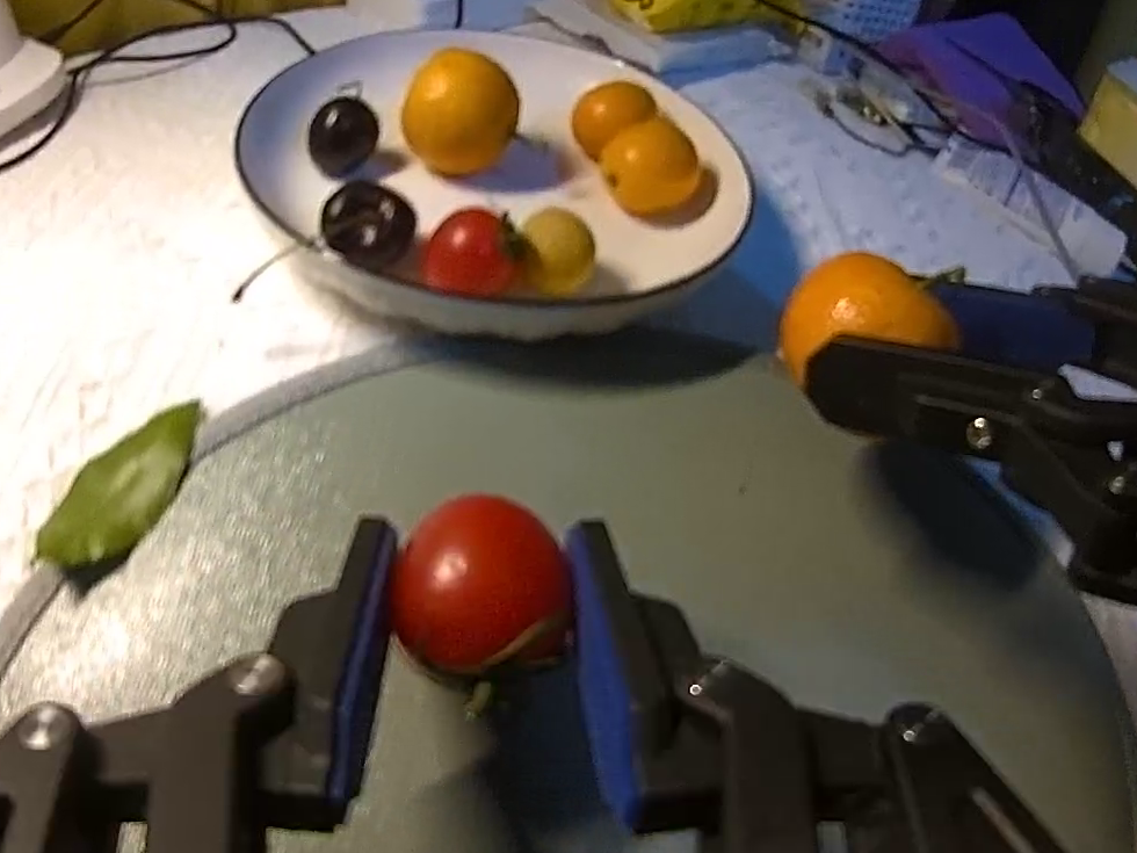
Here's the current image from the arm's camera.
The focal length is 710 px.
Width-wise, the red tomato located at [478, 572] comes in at 3 centimeters.
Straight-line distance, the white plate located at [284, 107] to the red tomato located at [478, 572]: 20 centimeters.
